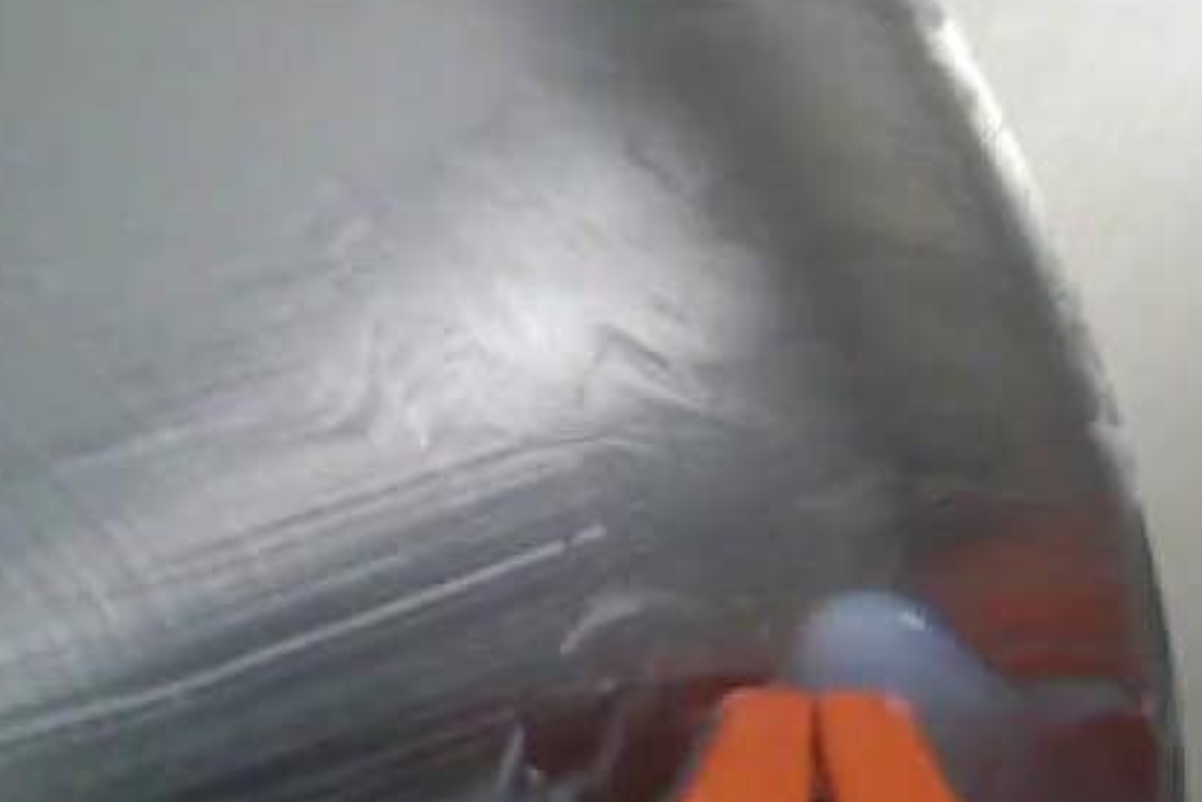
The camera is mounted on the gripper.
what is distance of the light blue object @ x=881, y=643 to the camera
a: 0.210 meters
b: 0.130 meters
b
